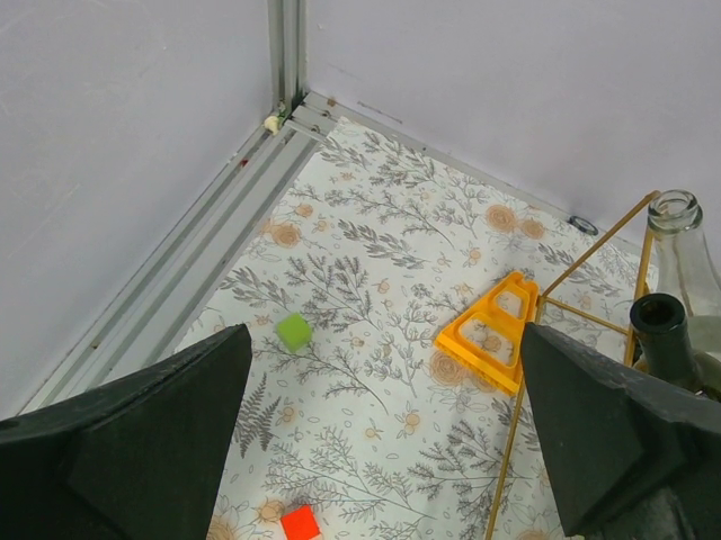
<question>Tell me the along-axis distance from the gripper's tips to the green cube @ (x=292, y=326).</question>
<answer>Approximately 18 centimeters.</answer>
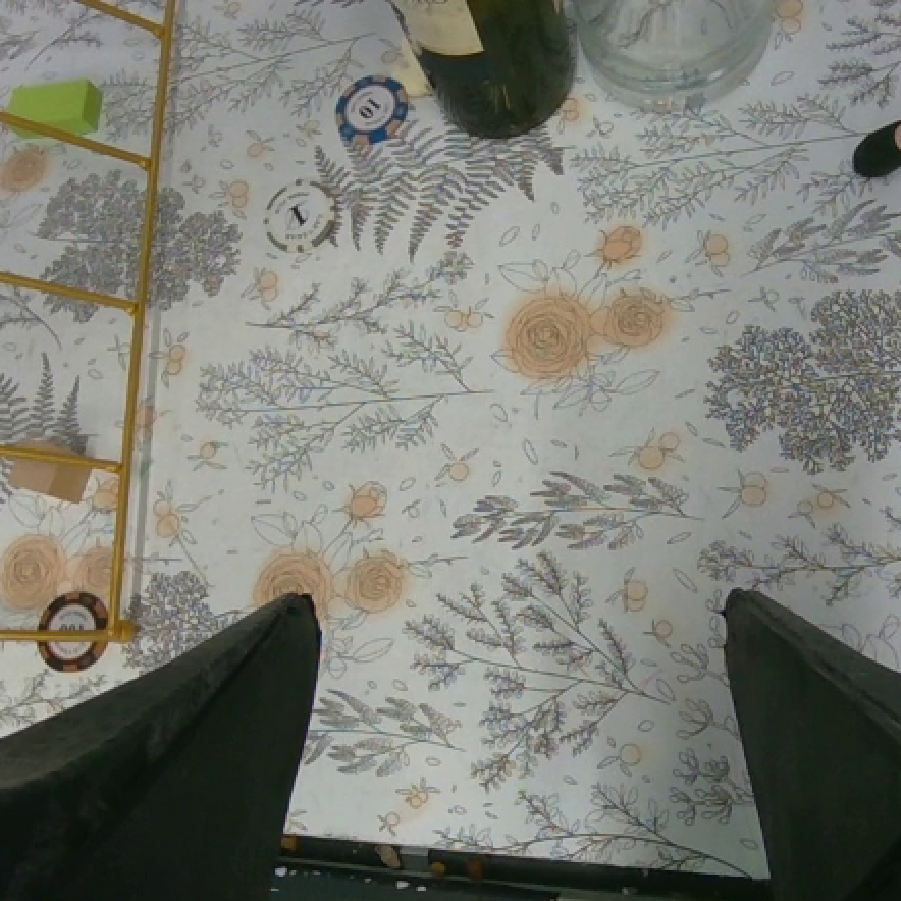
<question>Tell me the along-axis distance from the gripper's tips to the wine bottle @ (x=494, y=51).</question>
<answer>Approximately 32 centimeters.</answer>
